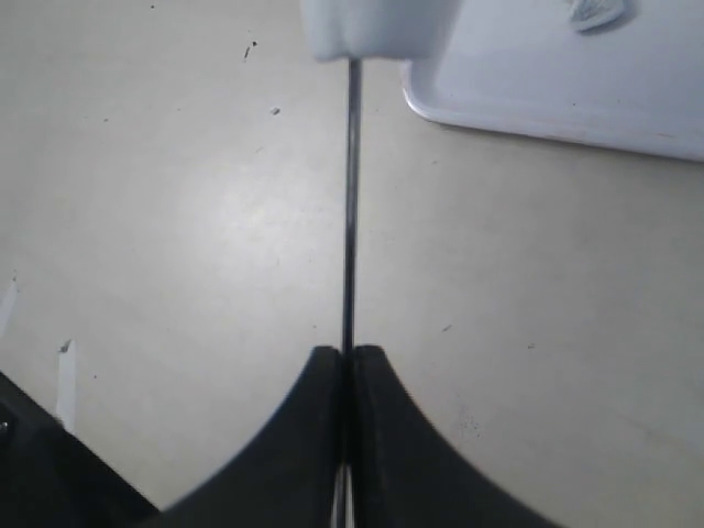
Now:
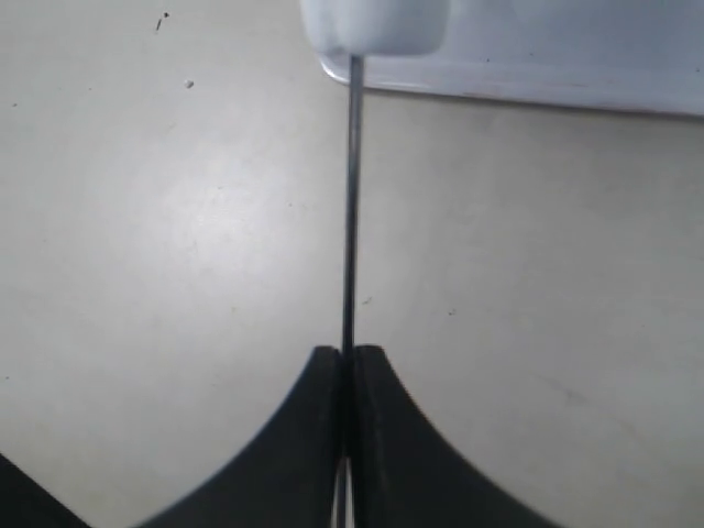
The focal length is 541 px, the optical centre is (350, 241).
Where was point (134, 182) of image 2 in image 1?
[220, 200]
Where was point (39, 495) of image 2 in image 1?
[122, 488]
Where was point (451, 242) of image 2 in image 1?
[531, 278]
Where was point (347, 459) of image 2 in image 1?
on the gripper
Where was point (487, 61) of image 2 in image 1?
[572, 105]
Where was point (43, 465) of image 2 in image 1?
[127, 460]
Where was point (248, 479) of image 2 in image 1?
on the gripper
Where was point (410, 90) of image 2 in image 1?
[494, 130]
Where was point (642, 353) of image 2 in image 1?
out of view
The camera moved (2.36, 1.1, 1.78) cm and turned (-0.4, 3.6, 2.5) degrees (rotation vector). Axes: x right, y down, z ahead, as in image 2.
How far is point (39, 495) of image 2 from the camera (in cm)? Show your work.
Match in image 1: (122, 488)
Lens distortion: small
Corrected for the turn = (122, 488) rotated by (0.4, -3.6, -2.5) degrees = (93, 501)
Shift in x = 93 − 39 = 54 px
Pixels from centre = 93 − 350 = -257 px
Depth = (focal length × move right − pixels from centre × move ahead) ÷ shift = (541 × 2.36 − (-257) × 1.78) ÷ 54 = (1276.76 − (-457.46)) ÷ 54 = 1734.22 ÷ 54 = 32.1 cm
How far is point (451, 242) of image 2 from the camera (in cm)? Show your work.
Match in image 1: (531, 278)
Lens distortion: small
Corrected for the turn = (531, 278) rotated by (0.4, -3.6, -2.5) degrees = (495, 267)
Shift in x = 495 − 451 = 44 px
Pixels from centre = 495 − 350 = 145 px
Depth = (focal length × move right − pixels from centre × move ahead) ÷ shift = (541 × 2.36 − 145 × 1.78) ÷ 44 = (1276.76 − 258.1) ÷ 44 = 1018.66 ÷ 44 = 23.2 cm
